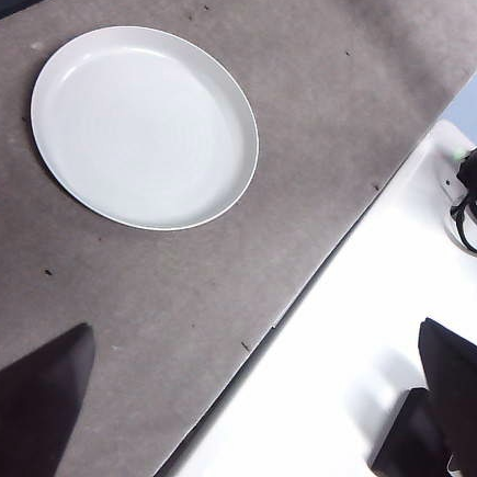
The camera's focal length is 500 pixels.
Q: Hey, can you tell me if the pale round plate at pixel <146, 131> is wider than 32 cm? Answer yes or no.
A: no
Q: camera fixed. does the pale round plate at pixel <146, 131> move left or right to get centred horizontally?
A: right
